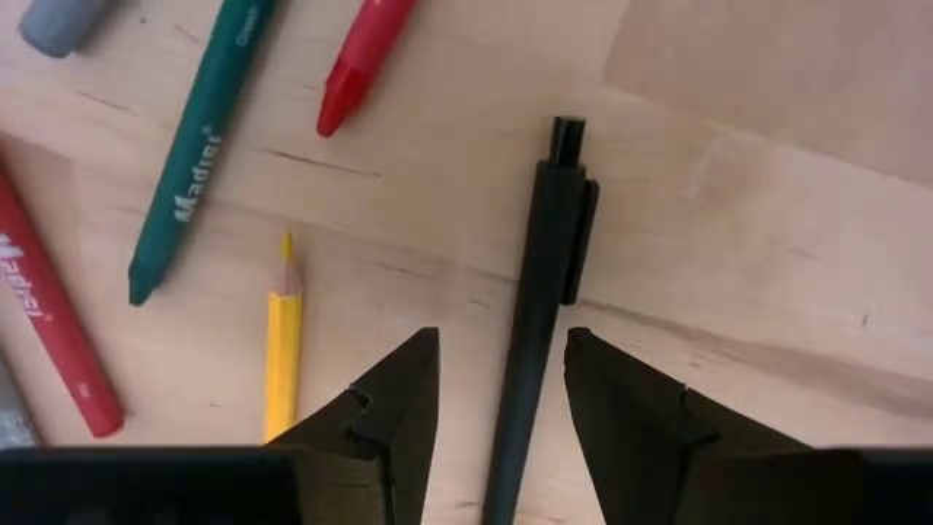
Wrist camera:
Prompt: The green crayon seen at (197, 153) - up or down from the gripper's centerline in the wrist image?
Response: up

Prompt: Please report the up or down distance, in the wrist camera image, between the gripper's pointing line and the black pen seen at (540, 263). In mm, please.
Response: 20mm up

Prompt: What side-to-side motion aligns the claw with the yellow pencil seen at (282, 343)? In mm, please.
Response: 55mm left

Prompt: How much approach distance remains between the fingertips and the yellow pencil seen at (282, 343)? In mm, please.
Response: 6mm

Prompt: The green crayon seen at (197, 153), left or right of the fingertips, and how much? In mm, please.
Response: 65mm left

